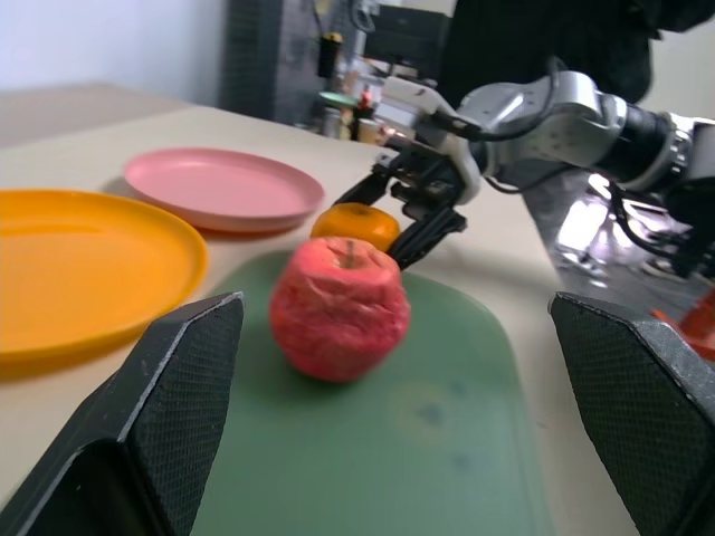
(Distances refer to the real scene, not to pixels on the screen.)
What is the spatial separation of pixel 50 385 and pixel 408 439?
175 millimetres

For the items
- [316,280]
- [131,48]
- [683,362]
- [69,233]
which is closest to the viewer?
[683,362]

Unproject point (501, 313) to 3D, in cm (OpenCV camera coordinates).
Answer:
(11.1, 3.4, 34.3)

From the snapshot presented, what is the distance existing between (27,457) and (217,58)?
1099mm

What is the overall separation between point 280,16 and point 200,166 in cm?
73.3

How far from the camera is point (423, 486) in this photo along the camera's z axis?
0.20 metres

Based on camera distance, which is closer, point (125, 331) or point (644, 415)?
point (644, 415)

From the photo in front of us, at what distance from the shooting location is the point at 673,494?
62 millimetres

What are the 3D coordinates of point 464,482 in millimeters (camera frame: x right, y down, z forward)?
(50, 100, 205)

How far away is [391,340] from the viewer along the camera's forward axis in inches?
9.00

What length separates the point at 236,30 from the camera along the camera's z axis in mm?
1098

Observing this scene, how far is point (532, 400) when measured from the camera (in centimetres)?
26.4

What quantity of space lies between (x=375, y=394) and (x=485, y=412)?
63 millimetres

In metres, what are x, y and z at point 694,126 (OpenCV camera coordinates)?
(0.267, -0.114, 0.345)

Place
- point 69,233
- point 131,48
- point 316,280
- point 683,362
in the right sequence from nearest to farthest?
point 683,362
point 316,280
point 69,233
point 131,48

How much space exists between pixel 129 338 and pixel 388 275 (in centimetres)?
14.9

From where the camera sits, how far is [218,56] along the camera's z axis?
107.5 cm

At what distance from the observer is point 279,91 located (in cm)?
117.5

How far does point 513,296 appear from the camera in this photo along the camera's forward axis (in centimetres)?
37.2

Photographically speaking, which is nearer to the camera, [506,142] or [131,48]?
[506,142]

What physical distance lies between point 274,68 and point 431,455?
1121 mm

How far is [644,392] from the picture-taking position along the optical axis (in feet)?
0.22

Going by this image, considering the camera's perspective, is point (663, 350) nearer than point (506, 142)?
Yes
